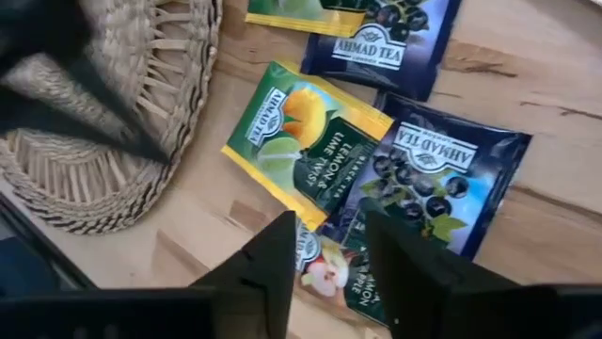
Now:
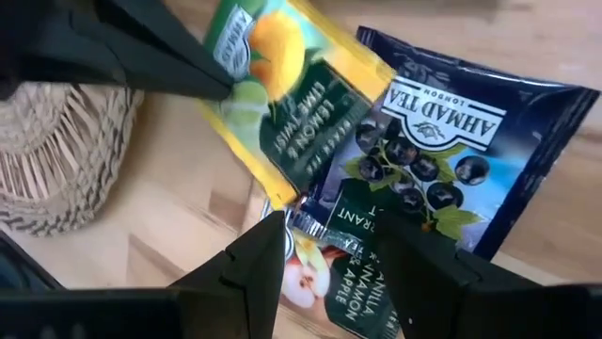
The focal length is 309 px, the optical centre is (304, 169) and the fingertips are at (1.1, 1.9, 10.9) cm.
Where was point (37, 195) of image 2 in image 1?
[79, 199]
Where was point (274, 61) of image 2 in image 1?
[303, 121]
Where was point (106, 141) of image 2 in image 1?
[156, 167]
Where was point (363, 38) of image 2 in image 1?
[379, 99]
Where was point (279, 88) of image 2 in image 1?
[308, 139]
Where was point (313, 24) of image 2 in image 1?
[330, 94]
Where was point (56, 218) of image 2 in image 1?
[97, 222]
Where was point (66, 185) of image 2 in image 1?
[110, 196]
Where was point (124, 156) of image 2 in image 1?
[169, 182]
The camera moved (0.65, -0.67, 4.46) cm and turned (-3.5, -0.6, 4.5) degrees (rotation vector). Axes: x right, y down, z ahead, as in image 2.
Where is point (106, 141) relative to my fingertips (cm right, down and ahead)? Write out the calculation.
Match in image 1: (156, 167)
Lens distortion: small
Corrected for the turn = (156, 167) rotated by (3.5, 0.6, -4.5) degrees = (159, 160)
Parallax in x = 159 - 106 = 53 px
Pixels from centre = 159 - 304 = -145 px
Depth = (focal length * move right - pixels from centre * move ahead) / parallax = (309 * 0.65 - (-145) * 4.46) / 53 = (200.85 - (-646.7)) / 53 = 847.55 / 53 = 16.0 cm
Right of the camera ~ -10.4 cm
Down from the camera ~ -1.5 cm
From the fingertips = (right, down, depth) - fingertips = (-10.4, -1.5, 16.0) - (1.1, 1.9, 10.9) = (-11.5, -3.4, 5.1) cm
Between the fingers? no
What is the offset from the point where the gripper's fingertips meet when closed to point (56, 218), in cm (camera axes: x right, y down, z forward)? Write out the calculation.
Match in image 1: (97, 222)
Lens distortion: small
Corrected for the turn = (97, 222) rotated by (3.5, 0.6, -4.5) degrees = (108, 218)
Parallax in x = 108 - 56 = 52 px
Pixels from centre = 108 - 304 = -196 px
Depth = (focal length * move right - pixels from centre * move ahead) / parallax = (309 * 0.65 - (-196) * 4.46) / 52 = (200.85 - (-874.16)) / 52 = 1075.01 / 52 = 20.7 cm
Right of the camera ~ -16.9 cm
Down from the camera ~ 3.4 cm
From the fingertips = (right, down, depth) - fingertips = (-16.9, 3.4, 20.7) - (1.1, 1.9, 10.9) = (-18.0, 1.5, 9.8) cm
Between the fingers? no
